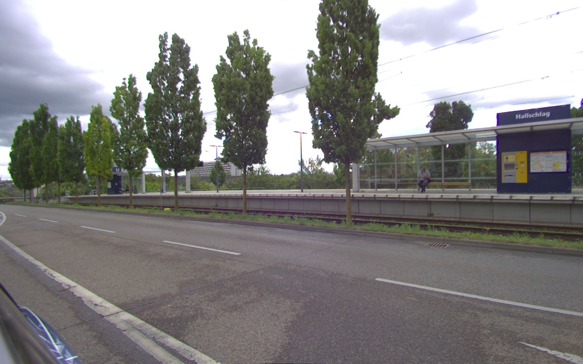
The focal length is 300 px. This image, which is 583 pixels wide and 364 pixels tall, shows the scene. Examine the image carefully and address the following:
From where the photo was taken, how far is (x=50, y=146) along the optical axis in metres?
30.6

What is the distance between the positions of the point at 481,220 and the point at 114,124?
2204 centimetres

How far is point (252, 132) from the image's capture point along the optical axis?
12737 mm

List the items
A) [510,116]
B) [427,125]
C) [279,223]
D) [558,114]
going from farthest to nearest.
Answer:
[427,125] > [510,116] > [558,114] > [279,223]

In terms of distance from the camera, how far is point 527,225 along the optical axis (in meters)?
10.7

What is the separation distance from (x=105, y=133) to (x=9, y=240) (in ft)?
58.0

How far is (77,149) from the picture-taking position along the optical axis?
27123 millimetres

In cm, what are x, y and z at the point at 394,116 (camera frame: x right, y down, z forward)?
(360, -211, 1018)

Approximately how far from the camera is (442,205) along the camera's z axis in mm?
13639

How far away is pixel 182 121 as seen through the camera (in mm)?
16494

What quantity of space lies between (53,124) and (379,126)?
112 ft

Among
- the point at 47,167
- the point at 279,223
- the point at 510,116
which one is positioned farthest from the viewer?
the point at 47,167

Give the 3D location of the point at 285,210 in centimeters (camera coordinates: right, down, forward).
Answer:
(-11, 179, 1888)

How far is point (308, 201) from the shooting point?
59.6 ft

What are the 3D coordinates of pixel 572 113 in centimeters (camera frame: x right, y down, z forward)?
(1143, -261, 1212)

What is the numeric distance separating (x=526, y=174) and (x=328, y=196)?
8.89 m

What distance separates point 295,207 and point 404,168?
129ft

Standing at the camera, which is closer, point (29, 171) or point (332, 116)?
point (332, 116)

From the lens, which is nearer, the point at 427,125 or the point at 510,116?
the point at 510,116

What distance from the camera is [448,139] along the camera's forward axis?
1530 centimetres

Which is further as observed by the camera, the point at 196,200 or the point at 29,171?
the point at 29,171

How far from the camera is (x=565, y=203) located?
11141 millimetres

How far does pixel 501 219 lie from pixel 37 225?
749 inches
